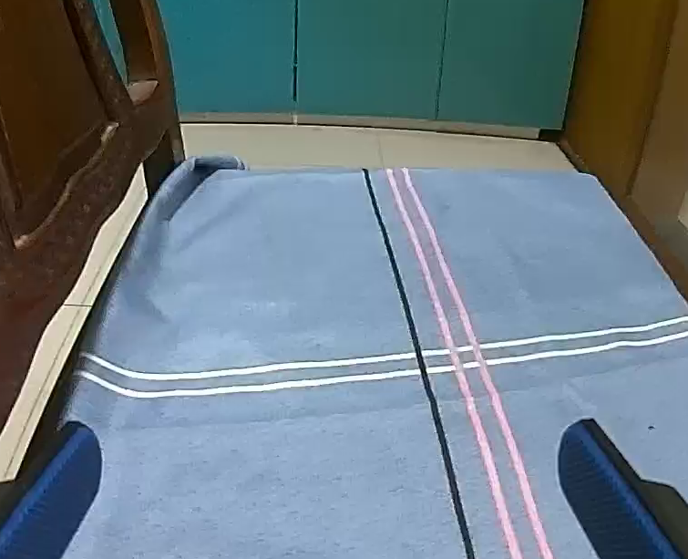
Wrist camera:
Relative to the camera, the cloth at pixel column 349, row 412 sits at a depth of 27.6 cm.
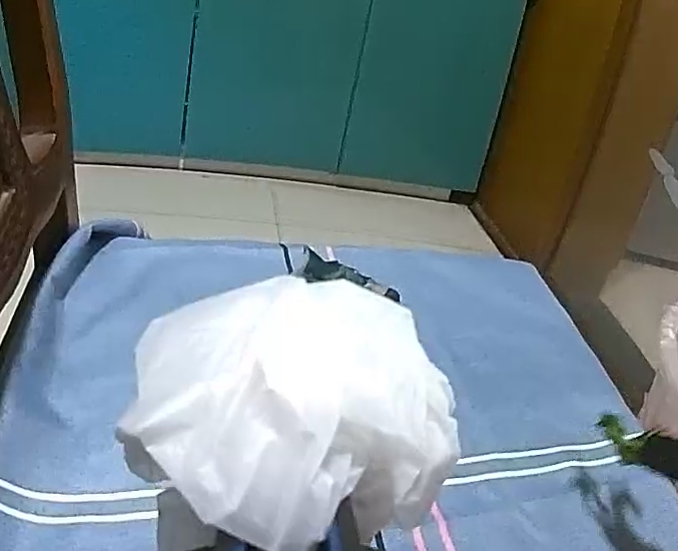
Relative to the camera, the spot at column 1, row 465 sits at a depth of 24.3 cm.
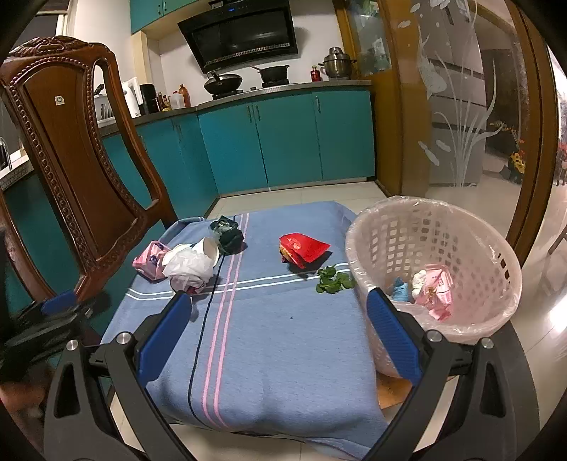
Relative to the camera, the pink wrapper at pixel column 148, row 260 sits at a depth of 33.7 cm.
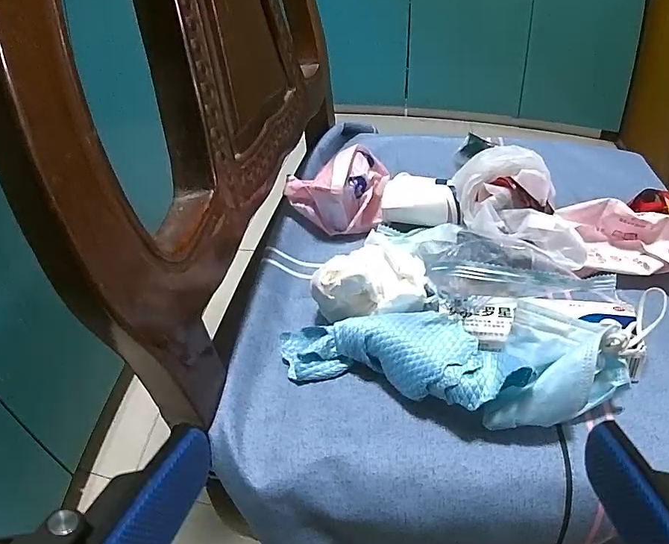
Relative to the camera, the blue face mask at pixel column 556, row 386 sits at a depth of 20.3 cm.
